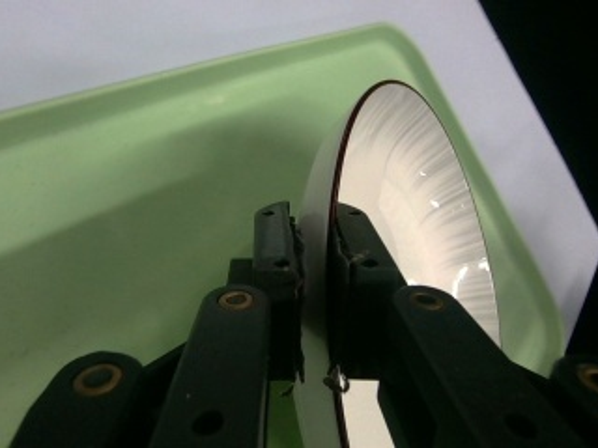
1. Point to the tray, then give the depth in cm.
(x=62, y=213), 13.1 cm
